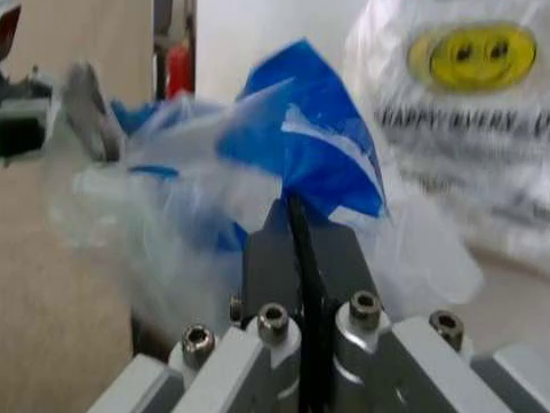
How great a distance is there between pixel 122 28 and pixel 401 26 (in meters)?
1.953

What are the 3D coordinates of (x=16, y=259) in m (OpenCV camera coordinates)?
(-0.626, 0.095, 0.852)

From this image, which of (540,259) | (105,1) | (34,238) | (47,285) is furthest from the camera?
(105,1)

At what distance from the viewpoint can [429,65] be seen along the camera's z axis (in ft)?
1.556

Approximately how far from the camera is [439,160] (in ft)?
1.519

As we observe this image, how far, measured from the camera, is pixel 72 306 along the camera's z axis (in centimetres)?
69.0

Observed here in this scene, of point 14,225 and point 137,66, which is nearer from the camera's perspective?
point 14,225

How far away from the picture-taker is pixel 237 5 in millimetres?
879

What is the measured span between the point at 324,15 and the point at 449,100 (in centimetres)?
28.6

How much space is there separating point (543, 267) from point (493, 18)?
0.700ft

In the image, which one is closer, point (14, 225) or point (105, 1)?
point (14, 225)

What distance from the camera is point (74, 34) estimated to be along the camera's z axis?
191.5cm

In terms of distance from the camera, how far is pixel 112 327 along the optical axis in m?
0.632

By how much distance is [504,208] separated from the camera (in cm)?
42.2

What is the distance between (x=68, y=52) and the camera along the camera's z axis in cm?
191.1

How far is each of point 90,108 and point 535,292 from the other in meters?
0.488

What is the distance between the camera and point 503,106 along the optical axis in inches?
16.90

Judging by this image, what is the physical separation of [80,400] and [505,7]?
0.639 metres

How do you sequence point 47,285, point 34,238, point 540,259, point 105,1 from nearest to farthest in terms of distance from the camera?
point 540,259 < point 47,285 < point 34,238 < point 105,1

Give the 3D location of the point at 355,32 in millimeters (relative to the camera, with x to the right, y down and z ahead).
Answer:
(116, -191, 555)

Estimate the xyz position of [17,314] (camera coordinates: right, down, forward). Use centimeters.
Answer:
(-47.6, 14.9, 65.0)

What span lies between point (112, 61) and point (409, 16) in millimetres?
1959
